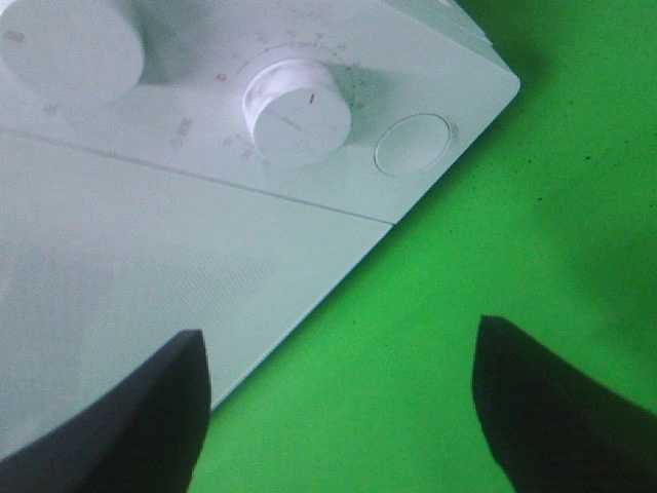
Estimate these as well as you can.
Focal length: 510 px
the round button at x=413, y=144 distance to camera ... 22 cm.
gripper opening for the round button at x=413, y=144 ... 3 cm.
